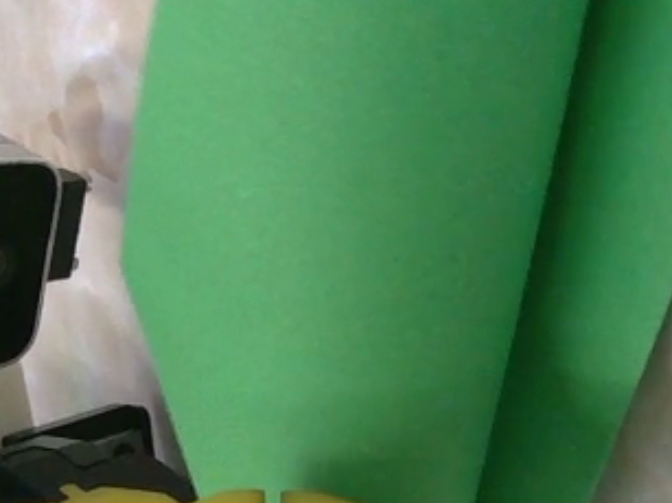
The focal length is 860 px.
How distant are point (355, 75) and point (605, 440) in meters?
0.047

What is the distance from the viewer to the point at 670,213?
83 mm

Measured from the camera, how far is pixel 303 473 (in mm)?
97

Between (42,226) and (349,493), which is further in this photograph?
(42,226)

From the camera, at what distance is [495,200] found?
8.4 cm

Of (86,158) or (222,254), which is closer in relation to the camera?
(222,254)

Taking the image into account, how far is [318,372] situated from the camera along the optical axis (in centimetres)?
9.2

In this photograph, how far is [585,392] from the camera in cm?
9.3

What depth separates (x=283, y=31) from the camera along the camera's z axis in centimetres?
7.9

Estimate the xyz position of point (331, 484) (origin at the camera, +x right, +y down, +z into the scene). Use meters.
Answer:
(-0.001, 0.026, 0.096)

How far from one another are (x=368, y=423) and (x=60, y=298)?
180 mm

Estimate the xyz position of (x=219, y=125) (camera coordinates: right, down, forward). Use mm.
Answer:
(-12, -13, 86)

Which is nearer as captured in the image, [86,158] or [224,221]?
[224,221]

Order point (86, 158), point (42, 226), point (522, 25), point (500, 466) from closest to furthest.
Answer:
point (522, 25) → point (500, 466) → point (42, 226) → point (86, 158)

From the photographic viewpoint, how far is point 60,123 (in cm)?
22.2

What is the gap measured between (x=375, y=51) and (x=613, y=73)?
0.023m

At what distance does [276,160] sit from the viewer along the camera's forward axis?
8.4 cm

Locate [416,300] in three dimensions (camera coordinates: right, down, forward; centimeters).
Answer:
(0.8, 0.5, 8.7)

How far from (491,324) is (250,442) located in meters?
0.031

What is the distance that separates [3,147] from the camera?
0.151 meters

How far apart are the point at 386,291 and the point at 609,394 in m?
0.026

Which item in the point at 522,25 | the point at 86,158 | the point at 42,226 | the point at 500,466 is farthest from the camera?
the point at 86,158

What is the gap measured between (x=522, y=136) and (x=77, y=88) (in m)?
0.152
